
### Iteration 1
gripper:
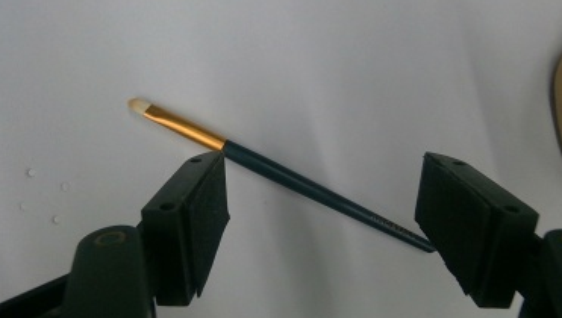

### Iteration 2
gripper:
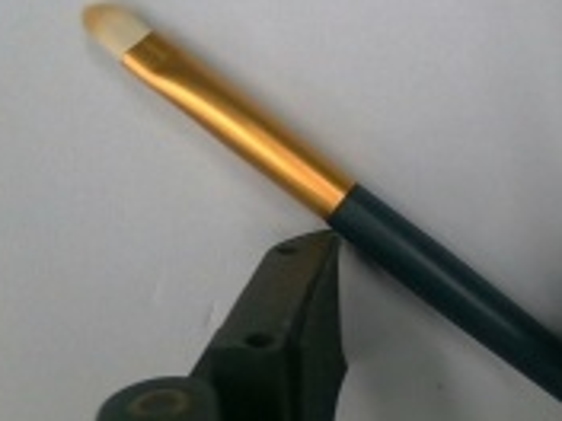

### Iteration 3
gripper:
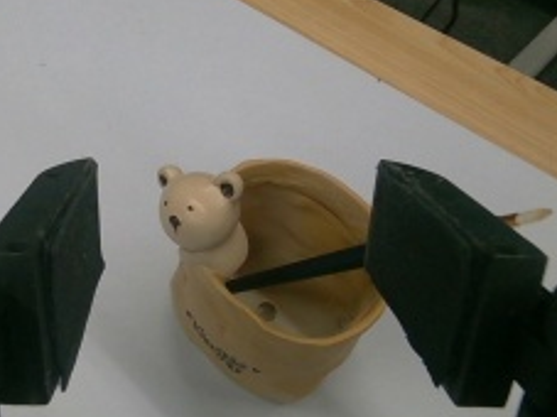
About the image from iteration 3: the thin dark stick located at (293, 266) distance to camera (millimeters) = 213
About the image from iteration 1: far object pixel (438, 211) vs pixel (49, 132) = pixel (49, 132)
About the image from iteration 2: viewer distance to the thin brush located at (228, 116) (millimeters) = 104
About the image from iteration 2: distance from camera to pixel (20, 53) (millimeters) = 111
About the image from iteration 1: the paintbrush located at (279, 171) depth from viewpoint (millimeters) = 143
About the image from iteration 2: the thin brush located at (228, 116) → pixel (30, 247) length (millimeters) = 37
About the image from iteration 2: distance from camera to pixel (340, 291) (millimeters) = 105
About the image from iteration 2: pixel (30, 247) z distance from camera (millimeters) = 114
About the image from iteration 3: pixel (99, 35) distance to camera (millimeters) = 355
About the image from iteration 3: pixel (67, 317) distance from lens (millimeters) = 79
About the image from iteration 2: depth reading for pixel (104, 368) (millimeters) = 114
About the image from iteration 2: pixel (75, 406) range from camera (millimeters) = 116
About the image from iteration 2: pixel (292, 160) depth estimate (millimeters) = 103
